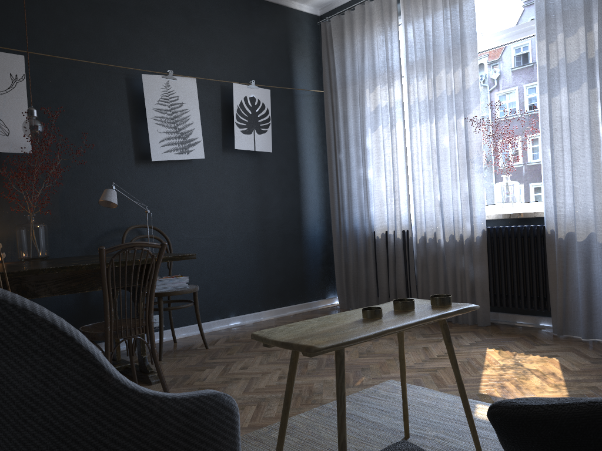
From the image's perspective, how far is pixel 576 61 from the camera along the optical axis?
3.29 metres

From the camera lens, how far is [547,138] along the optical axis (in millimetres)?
3474

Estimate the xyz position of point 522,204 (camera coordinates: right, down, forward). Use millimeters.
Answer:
(1703, -225, 4011)

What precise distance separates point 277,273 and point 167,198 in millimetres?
1282

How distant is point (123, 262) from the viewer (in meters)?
2.63

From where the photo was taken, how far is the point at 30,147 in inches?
134

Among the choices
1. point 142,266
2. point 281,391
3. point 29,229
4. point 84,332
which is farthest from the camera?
point 29,229

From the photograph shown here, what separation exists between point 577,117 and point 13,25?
371 cm

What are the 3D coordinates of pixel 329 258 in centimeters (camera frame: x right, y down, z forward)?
(29, 25, 531)

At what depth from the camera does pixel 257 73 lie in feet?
15.6

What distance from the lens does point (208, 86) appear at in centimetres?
443

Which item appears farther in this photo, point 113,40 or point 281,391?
point 113,40

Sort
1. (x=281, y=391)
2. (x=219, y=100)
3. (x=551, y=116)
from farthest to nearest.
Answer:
(x=219, y=100) → (x=551, y=116) → (x=281, y=391)

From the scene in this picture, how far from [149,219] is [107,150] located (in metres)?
0.60

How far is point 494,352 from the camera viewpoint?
125 inches

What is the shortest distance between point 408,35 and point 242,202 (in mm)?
1968

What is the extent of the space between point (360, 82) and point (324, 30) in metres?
0.73

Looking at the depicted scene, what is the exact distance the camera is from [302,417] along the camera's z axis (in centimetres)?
230

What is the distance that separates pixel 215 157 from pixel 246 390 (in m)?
2.32

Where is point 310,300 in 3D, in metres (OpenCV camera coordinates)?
(0.10, 0.66, 5.13)

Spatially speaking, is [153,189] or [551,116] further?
[153,189]

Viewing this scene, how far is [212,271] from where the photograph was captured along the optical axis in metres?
4.41

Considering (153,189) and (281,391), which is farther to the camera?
(153,189)
